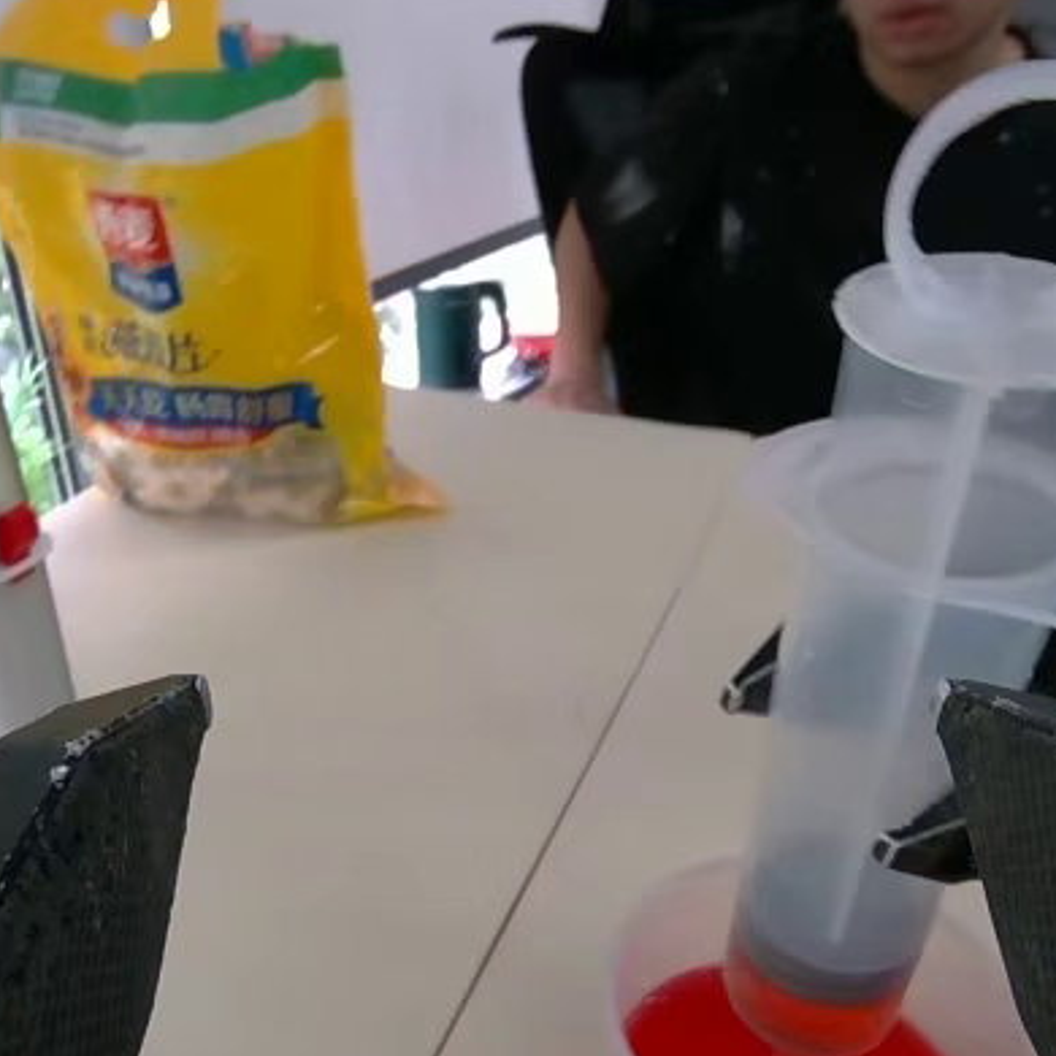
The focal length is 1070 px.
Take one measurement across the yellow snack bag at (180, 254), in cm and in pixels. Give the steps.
True span ≈ 18.6 cm
Endpoints: (28, 288), (356, 217)
Apparent span = √((356 - 28)² + (288 - 217)²) = 336 px
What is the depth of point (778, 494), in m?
0.150
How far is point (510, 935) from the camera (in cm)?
37.9
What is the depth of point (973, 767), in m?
0.097
